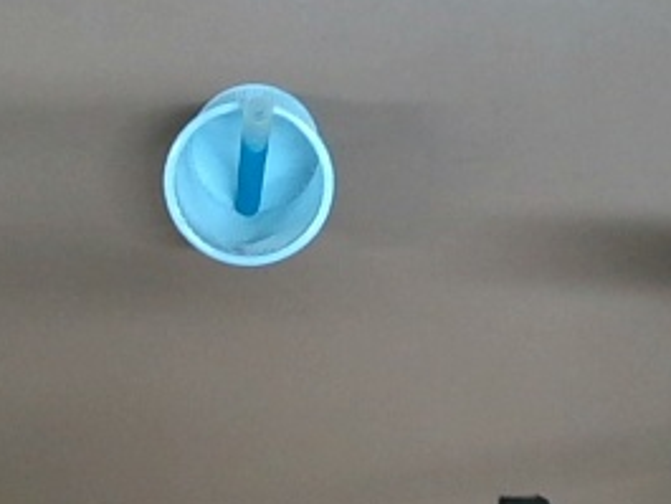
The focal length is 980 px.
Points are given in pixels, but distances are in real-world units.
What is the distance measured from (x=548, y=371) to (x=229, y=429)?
212 millimetres

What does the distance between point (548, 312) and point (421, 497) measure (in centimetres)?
15.1

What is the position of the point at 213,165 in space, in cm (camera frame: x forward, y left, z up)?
(59.5, 7.5, 5.3)

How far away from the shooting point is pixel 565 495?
2.225ft

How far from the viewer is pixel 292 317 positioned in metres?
0.64

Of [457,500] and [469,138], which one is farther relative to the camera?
[457,500]

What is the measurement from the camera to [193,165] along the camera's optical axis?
583mm

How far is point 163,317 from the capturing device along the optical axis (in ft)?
2.08

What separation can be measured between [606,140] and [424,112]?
115 mm

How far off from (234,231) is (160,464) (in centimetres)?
18.9

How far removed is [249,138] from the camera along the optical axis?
0.52 meters

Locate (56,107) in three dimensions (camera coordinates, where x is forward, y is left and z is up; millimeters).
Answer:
(596, 174, 90)

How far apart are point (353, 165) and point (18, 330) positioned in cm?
24.2

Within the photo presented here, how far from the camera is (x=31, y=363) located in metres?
0.64

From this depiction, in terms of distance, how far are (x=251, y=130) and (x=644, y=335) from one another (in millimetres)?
301

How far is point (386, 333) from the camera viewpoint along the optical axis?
64.4cm

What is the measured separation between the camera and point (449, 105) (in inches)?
23.84

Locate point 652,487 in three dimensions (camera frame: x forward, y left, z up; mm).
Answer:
(679, -209, -154)

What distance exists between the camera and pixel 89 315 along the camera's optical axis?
633 millimetres

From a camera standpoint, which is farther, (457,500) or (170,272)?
(457,500)
